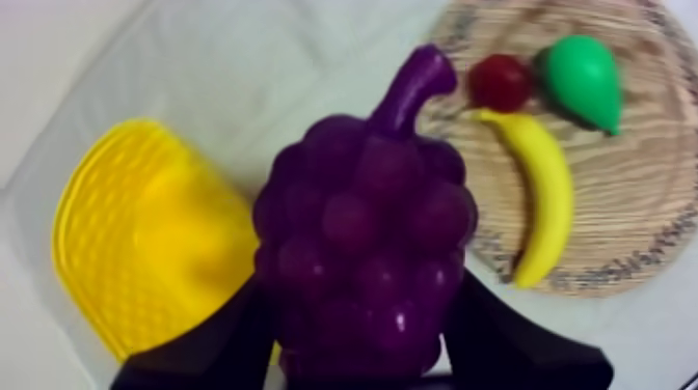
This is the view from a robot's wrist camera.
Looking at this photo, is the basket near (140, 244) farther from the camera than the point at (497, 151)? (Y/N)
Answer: Y
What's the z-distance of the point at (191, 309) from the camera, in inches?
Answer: 15.6 in
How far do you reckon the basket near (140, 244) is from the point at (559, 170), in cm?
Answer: 42.2 cm
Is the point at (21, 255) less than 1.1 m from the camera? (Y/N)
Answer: Y
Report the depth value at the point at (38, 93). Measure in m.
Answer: 0.424 m
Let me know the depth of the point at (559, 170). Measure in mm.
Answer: 293 mm
